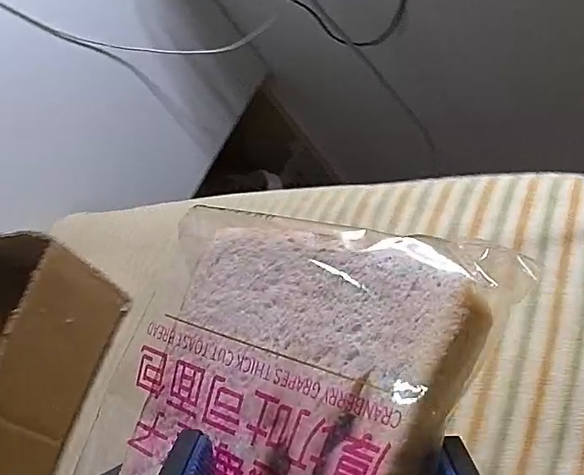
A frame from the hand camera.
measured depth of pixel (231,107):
0.65 m
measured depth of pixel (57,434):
0.26 m
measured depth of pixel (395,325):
0.11 m
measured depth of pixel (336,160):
0.78 m
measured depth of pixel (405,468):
0.10 m
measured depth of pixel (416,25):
0.52 m
